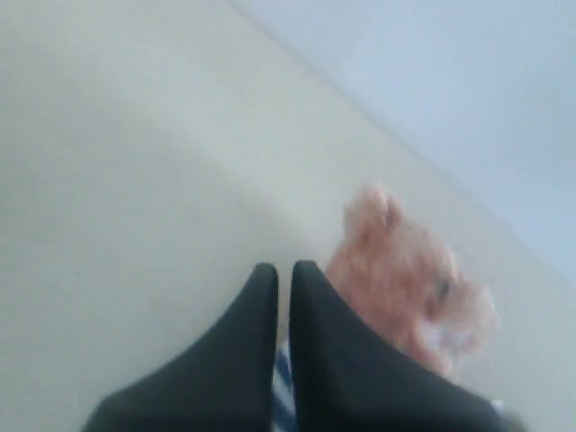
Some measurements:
camera to the teddy bear at pixel x=405, y=289 distance pls 30.0 centimetres
distance from camera to the pale tabletop at pixel x=117, y=179? 34.8 centimetres
i need the depth for point x=79, y=279 30.3 centimetres
